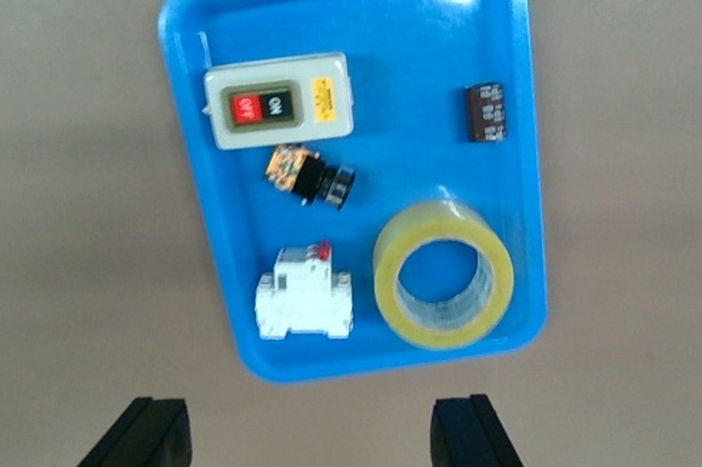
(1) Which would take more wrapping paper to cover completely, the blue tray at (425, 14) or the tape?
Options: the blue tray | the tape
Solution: the blue tray
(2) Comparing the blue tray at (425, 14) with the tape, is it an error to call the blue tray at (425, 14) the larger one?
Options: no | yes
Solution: no
